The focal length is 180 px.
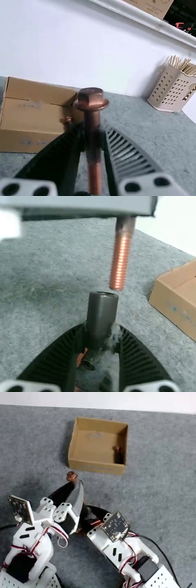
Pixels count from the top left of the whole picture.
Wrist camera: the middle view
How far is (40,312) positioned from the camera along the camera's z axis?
27.2 centimetres

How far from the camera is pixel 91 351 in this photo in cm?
11.8

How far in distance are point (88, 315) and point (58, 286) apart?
21.3 cm

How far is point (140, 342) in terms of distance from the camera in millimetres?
104

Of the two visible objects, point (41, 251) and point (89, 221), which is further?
point (89, 221)

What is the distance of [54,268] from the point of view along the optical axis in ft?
1.178

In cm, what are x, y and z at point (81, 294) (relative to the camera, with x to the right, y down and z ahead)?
(-2.7, 0.1, 30.6)

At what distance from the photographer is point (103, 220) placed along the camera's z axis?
57.7cm

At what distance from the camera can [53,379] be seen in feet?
0.267

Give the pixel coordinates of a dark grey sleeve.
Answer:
[101,312]

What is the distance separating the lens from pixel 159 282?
0.861ft

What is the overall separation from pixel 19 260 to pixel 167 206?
37.0 centimetres

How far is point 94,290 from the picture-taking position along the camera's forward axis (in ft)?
1.038

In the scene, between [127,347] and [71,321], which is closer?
[127,347]

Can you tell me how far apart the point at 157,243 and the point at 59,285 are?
300 mm

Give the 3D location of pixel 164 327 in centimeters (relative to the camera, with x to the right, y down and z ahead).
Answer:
(9.6, 4.8, 26.3)

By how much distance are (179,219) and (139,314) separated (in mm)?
302

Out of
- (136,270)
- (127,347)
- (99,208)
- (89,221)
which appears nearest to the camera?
(99,208)
